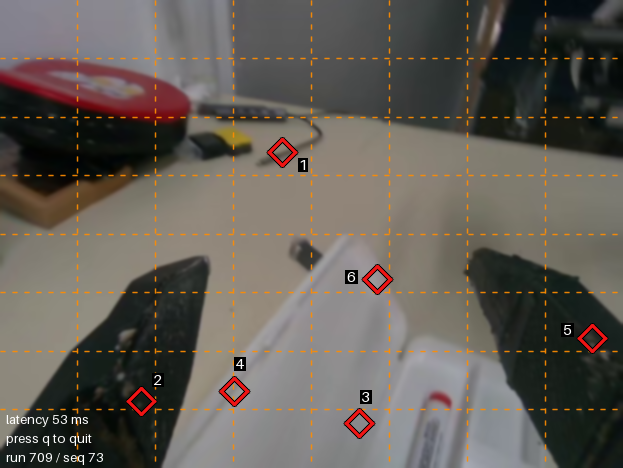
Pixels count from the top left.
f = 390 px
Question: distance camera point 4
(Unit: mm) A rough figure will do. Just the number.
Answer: 160

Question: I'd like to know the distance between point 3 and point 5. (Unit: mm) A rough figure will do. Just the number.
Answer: 189

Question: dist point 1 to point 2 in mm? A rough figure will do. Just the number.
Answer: 517

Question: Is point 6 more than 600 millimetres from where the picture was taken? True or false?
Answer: false

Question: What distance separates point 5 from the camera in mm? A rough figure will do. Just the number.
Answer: 62

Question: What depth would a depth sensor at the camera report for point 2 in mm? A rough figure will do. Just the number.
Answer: 62

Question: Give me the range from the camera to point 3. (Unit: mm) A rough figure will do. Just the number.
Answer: 225

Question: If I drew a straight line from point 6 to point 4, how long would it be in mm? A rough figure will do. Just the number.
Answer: 125

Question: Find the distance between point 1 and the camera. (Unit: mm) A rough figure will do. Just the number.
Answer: 557

